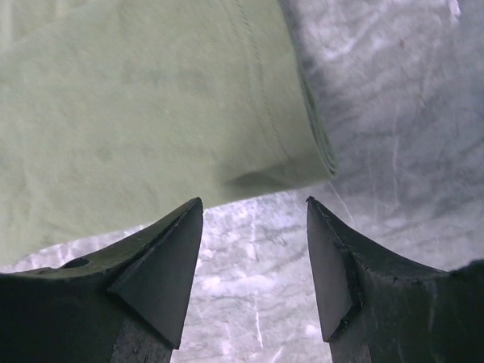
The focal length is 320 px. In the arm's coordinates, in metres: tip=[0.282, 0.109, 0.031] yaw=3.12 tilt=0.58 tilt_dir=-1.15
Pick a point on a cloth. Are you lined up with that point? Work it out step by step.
Cloth: at (153, 94)
Where the gripper would land: (264, 190)
Gap right in the picture ≈ -0.061 m
Gap up in the picture ≈ 0.047 m
Picture right, in the arm's axes = (cos(yaw), sin(yaw)) = (cos(3.12), sin(3.12)) = (-1.000, 0.022)
Picture up, in the arm's axes = (-sin(yaw), cos(yaw)) = (-0.022, -1.000)
Move = gap right × picture right + gap up × picture up = -0.061 × (-1.000, 0.022) + 0.047 × (-0.022, -1.000) = (0.060, -0.048) m
Goal = tip + move = (0.282, 0.109) + (0.060, -0.048) = (0.342, 0.061) m
Length of the move = √(0.060² + (-0.048)²) = 0.077 m
Lined up (within 0.02 m)? 0.077 ≥ 0.02, so no
